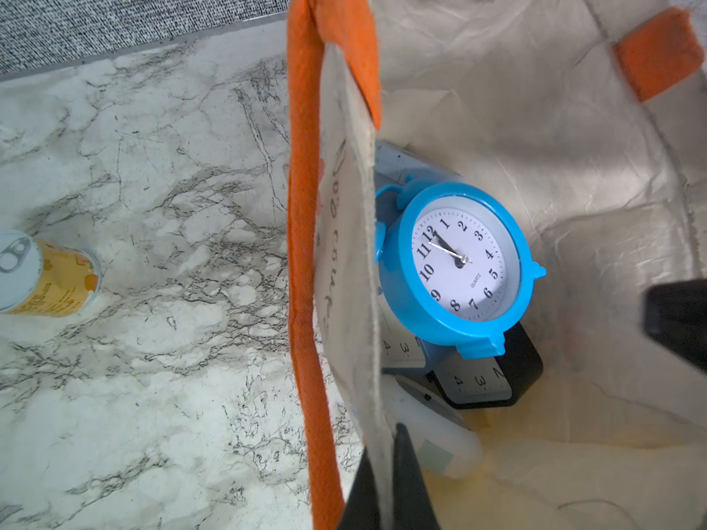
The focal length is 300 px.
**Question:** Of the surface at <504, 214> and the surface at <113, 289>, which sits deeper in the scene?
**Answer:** The surface at <113, 289>

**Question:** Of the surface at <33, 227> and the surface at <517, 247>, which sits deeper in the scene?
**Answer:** The surface at <33, 227>

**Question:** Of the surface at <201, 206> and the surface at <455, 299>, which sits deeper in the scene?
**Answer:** The surface at <201, 206>

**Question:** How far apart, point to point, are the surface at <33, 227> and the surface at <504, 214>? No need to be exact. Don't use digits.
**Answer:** Fifty centimetres

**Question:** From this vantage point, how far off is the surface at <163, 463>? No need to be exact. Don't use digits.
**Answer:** Thirty-two centimetres

